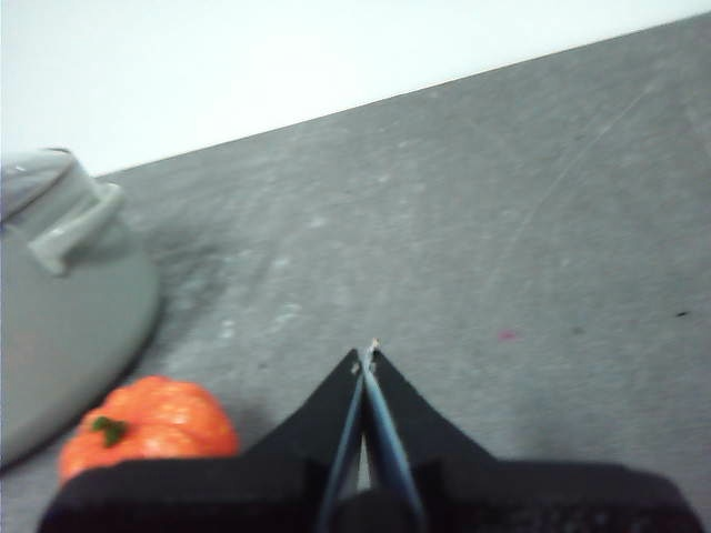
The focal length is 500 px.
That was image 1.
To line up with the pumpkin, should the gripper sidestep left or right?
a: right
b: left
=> b
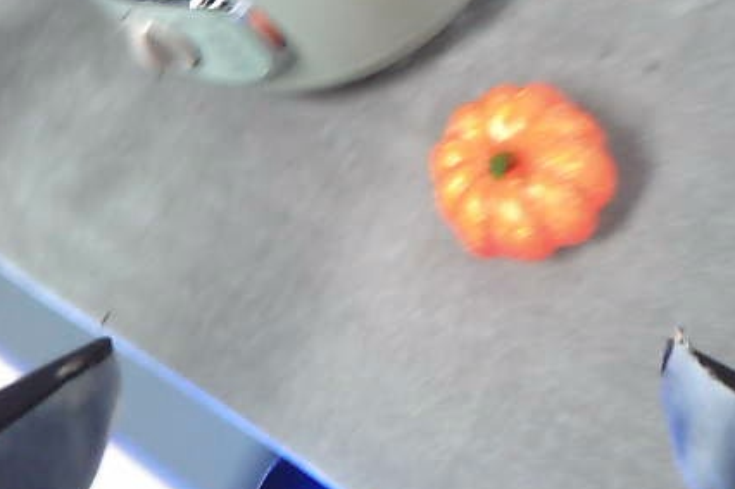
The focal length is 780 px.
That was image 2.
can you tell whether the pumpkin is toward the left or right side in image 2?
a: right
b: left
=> a
